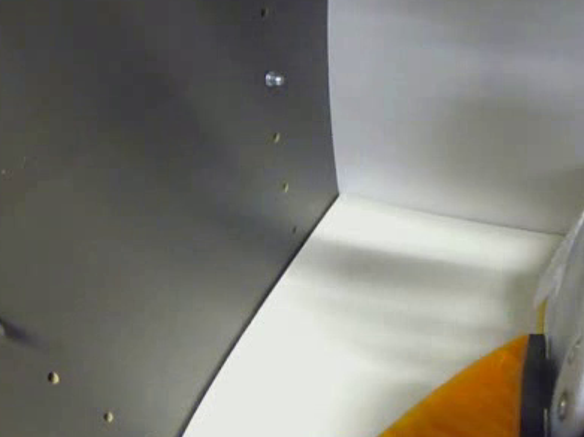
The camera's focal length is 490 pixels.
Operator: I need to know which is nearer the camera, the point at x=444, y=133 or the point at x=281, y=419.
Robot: the point at x=281, y=419
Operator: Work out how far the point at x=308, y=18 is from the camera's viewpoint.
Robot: around 21.3 centimetres
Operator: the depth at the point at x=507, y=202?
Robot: around 24.5 centimetres
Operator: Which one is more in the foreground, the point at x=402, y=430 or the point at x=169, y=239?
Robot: the point at x=402, y=430
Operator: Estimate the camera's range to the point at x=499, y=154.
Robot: around 22.6 centimetres
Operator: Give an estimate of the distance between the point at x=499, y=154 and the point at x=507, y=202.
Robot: around 3.5 centimetres
